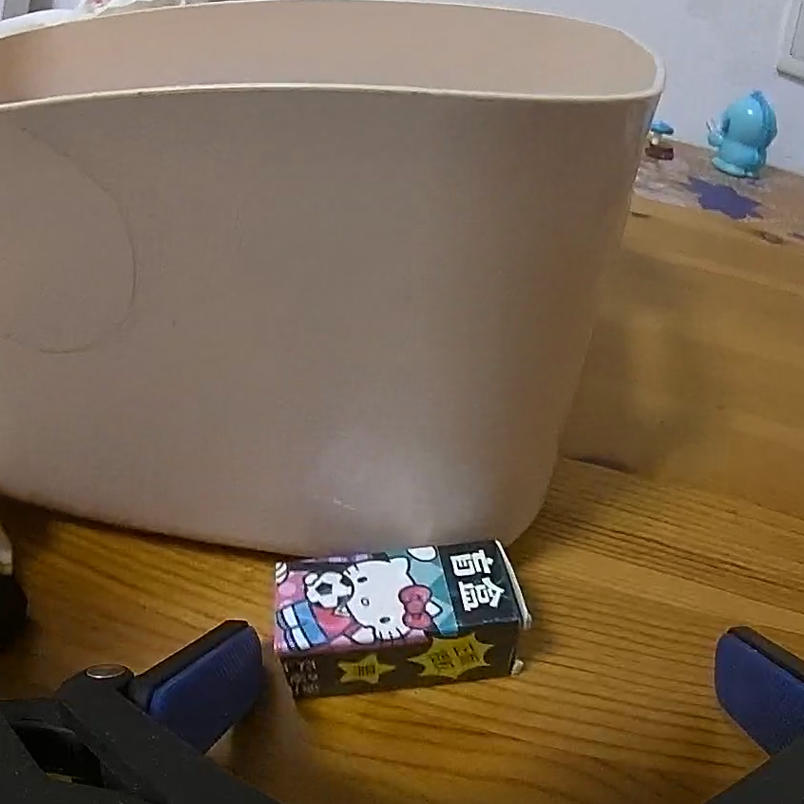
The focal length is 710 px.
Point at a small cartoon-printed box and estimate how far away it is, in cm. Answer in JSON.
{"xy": [404, 620], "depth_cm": 14.0}
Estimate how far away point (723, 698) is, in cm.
13.4
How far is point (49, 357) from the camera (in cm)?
12.4
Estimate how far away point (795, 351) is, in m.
0.29
